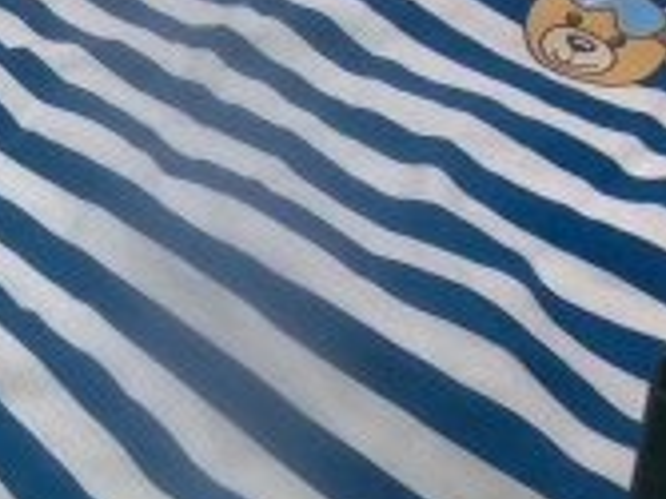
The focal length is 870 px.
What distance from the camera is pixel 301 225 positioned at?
17.8cm

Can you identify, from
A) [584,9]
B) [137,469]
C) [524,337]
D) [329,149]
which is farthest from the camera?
[584,9]

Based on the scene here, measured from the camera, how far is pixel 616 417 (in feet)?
0.491

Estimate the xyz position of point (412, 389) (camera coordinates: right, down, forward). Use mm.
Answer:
(13, 24, 150)

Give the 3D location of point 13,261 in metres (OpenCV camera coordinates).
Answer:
(-0.065, 0.002, 0.168)

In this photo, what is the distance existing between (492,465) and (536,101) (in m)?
0.098

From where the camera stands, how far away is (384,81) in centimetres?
21.3

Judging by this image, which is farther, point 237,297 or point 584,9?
point 584,9

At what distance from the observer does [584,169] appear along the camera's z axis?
192 mm

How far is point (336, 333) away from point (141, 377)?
0.118ft

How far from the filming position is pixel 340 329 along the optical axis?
0.160m

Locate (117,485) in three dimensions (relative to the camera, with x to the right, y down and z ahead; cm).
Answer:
(-3.5, 3.8, 13.5)

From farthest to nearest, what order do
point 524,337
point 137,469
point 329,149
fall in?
point 329,149 > point 524,337 > point 137,469

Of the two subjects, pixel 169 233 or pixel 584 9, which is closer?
pixel 169 233

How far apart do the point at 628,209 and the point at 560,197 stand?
12 millimetres

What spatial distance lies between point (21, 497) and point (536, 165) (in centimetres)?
12.3

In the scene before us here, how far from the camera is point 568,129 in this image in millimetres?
203

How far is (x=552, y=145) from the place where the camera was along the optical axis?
0.645 feet

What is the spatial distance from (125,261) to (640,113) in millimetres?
117

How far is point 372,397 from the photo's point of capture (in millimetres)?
150

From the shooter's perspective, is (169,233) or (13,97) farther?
(13,97)

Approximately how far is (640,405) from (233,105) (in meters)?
0.108

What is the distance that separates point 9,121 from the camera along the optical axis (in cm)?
20.0
